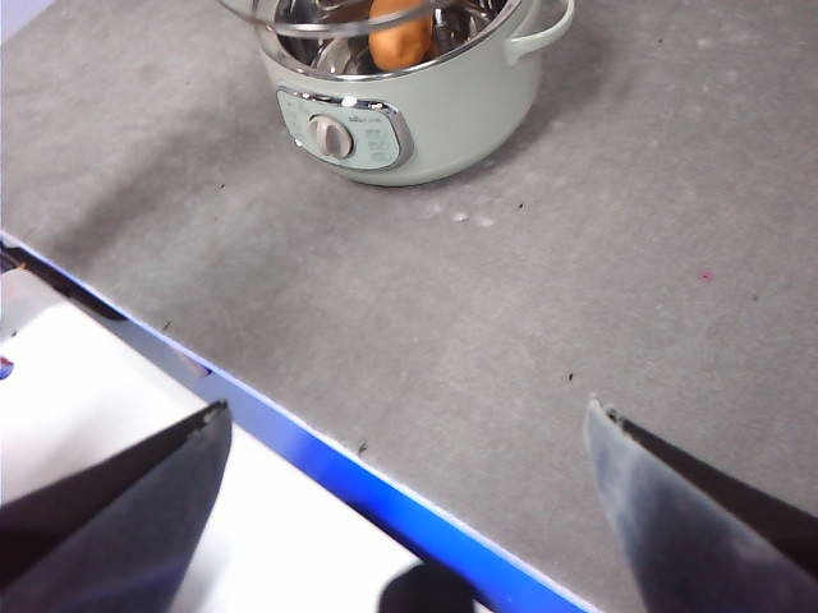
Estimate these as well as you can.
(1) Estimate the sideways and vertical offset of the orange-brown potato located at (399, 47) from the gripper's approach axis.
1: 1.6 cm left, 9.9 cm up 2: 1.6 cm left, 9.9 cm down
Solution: 1
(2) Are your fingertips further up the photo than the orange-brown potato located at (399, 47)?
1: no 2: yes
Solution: 1
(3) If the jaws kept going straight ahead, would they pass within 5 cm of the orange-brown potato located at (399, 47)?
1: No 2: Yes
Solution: 1
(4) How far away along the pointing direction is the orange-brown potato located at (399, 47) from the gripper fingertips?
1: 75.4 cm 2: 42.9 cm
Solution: 2
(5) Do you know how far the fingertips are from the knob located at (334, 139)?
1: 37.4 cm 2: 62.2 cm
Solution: 1
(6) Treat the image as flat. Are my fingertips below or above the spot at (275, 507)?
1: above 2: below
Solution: 1
